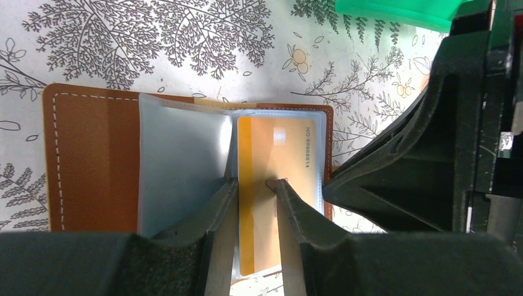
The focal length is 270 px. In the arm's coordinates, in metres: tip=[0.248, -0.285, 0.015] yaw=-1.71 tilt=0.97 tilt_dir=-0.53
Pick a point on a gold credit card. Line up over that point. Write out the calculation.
Gold credit card: pixel (277, 148)
Going straight down, the gripper lands at: (259, 184)
Offset right in the picture ≈ 0.010 m
Offset up in the picture ≈ 0.020 m
Picture right, in the arm's axes = (cos(yaw), sin(yaw)) = (cos(-1.71), sin(-1.71)) = (-0.139, -0.990)
Picture up, in the arm's axes = (-sin(yaw), cos(yaw)) = (0.990, -0.139)
Move = offset right × picture right + offset up × picture up = 0.010 × (-0.139, -0.990) + 0.020 × (0.990, -0.139) = (0.018, -0.013) m
New position = tip + move = (0.248, -0.285) + (0.018, -0.013) = (0.266, -0.298) m
Distance to move = √(0.018² + (-0.013)²) = 0.022 m
Lined up already (within 0.02 m)? 0.022 ≥ 0.02, so no
